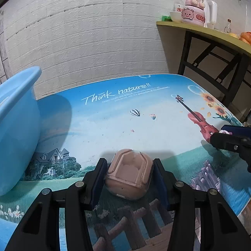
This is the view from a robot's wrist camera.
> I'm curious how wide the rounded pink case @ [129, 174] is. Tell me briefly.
Roughly 3.8 cm.
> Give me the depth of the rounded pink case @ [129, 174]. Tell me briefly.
9.6 cm or so.
